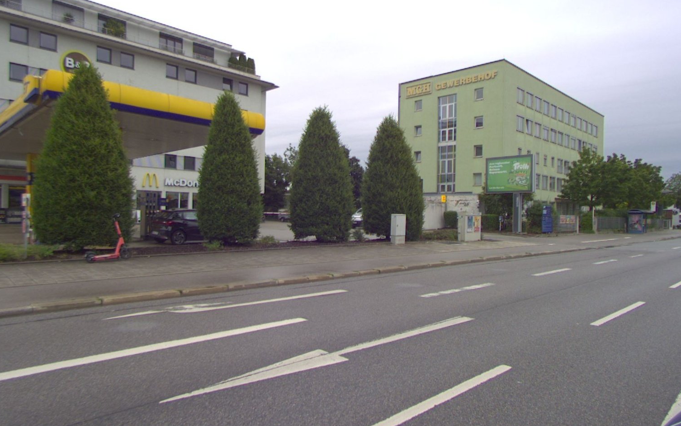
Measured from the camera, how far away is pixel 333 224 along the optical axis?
19.0 metres

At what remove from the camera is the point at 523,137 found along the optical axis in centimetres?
5663

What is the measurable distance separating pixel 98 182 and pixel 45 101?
476 centimetres

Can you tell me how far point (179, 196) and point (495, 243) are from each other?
29345 millimetres

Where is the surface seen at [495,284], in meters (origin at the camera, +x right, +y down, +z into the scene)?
(3.62, 1.62, 10.81)

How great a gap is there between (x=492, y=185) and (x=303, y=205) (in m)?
22.7

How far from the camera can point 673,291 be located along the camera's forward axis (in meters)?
10.3

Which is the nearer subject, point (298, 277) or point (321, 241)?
point (298, 277)

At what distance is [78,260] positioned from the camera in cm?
1137

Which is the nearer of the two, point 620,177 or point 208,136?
point 208,136

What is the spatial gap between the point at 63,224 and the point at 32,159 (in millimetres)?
2022

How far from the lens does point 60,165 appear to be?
11.7m

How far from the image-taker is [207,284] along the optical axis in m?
9.20

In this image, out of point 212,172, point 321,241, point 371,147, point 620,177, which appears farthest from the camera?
point 620,177

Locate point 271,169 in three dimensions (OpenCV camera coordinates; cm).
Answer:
(-912, -548, 5815)

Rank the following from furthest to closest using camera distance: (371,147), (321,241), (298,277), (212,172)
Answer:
(371,147) > (321,241) > (212,172) > (298,277)

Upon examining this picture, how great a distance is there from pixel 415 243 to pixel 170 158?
30248 millimetres

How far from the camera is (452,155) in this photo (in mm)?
60046

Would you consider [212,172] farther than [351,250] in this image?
No

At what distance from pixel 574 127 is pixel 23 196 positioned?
73.8 metres

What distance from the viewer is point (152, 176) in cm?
3975

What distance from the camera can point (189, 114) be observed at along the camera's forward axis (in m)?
17.1

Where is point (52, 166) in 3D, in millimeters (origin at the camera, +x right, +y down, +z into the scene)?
(-7775, -1203, 11636)
